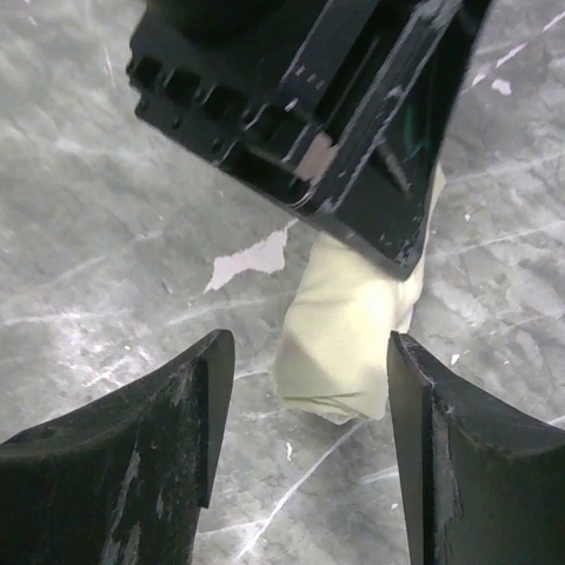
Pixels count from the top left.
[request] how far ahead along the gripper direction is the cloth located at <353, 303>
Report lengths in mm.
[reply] Roughly 21 mm.
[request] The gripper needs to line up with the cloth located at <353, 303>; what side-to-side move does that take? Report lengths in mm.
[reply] Roughly 13 mm to the right.
